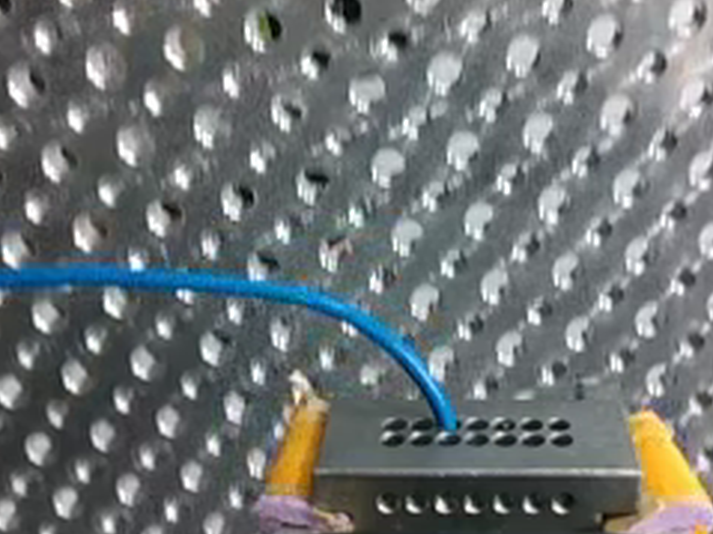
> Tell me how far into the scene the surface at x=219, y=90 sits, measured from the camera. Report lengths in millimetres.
~230 millimeters.
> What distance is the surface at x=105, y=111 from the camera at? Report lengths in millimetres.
~234 millimeters.
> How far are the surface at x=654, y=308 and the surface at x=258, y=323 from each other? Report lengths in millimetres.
~110 millimeters.
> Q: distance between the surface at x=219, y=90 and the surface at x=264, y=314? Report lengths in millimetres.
~61 millimeters.
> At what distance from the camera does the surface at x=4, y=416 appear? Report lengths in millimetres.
~270 millimeters.
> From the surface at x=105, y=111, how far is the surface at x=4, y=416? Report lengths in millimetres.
~96 millimeters.
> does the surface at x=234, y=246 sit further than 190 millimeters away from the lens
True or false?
True.
